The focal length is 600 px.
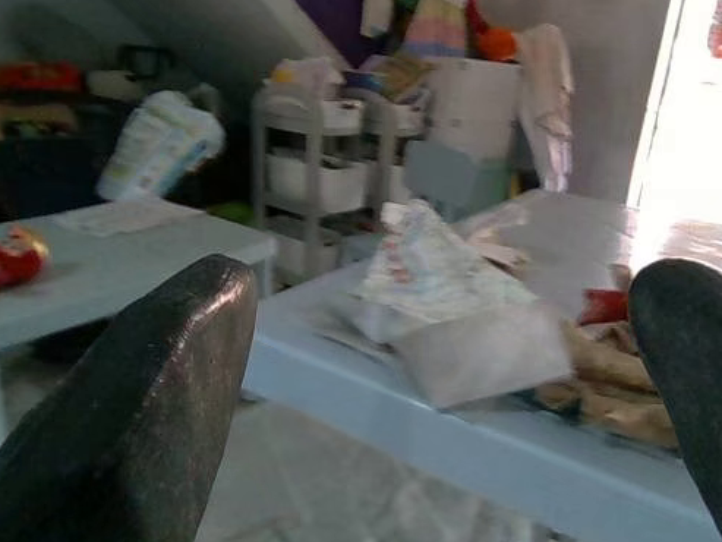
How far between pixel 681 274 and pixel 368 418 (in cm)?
25.8

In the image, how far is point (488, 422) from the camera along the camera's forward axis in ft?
0.986

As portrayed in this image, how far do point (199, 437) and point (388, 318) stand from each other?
0.296 metres

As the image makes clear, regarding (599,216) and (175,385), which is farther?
(599,216)

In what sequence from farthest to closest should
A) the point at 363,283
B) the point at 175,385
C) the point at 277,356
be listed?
the point at 363,283, the point at 277,356, the point at 175,385

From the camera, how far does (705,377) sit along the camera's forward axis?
7.9 centimetres

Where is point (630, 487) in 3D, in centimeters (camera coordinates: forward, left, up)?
(26.2, -11.9, -9.5)

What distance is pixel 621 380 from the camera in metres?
0.309

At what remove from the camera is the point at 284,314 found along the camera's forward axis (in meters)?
0.402

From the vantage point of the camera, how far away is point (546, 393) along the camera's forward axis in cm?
30.6

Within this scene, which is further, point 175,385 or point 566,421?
point 566,421

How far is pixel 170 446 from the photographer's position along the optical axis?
6.8 cm

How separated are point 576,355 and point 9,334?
893 mm

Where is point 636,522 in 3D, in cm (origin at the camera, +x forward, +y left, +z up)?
(25.8, -11.9, -10.9)

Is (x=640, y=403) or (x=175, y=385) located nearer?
(x=175, y=385)

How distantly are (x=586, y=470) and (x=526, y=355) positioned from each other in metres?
0.060

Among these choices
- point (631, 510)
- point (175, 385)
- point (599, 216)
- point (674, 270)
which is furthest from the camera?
point (599, 216)

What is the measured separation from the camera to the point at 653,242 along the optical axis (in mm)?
689

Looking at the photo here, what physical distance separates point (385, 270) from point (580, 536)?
236mm

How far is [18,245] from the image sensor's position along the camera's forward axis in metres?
1.035

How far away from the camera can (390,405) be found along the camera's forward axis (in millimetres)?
320

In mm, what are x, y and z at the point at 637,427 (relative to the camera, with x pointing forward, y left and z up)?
(268, -125, -71)

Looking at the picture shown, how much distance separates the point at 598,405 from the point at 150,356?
0.263m
